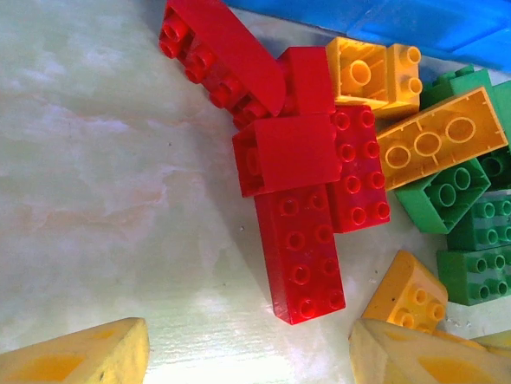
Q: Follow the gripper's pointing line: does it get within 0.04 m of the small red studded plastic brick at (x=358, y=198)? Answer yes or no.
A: no
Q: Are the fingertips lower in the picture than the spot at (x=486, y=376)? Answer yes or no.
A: no
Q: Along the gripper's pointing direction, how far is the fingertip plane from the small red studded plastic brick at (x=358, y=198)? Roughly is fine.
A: about 0.09 m
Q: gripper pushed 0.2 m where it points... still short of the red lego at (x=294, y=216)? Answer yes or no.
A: no
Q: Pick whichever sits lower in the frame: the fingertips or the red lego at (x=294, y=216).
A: the fingertips
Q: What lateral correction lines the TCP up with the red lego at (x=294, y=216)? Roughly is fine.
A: 0.02 m right
